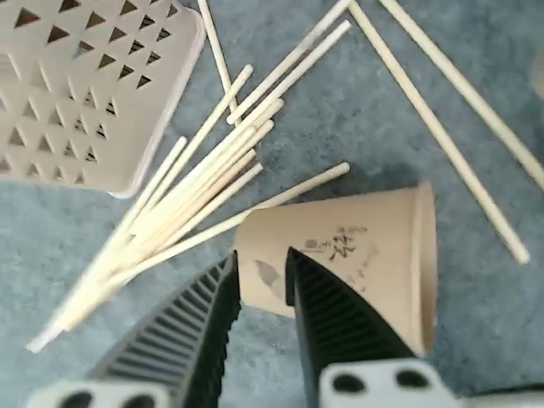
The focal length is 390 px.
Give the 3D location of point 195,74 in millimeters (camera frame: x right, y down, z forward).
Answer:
(-41, -77, 234)

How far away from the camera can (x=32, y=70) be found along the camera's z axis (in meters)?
0.184

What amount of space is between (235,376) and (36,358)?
0.583 feet

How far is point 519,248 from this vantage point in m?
0.193

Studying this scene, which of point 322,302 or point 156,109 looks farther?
point 156,109

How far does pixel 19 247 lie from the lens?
326 millimetres

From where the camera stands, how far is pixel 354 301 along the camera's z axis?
0.101 metres

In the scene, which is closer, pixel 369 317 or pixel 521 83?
pixel 369 317

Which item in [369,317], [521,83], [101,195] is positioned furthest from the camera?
[101,195]

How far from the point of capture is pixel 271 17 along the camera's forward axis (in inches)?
8.70

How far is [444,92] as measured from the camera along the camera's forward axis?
20.1 centimetres

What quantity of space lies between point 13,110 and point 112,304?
141 mm

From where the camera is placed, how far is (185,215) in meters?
0.241

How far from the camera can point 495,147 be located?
0.641 ft

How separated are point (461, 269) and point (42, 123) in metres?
0.232

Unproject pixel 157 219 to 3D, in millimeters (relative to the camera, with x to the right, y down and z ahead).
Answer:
(-68, 12, 248)

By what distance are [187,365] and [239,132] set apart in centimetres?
16.3

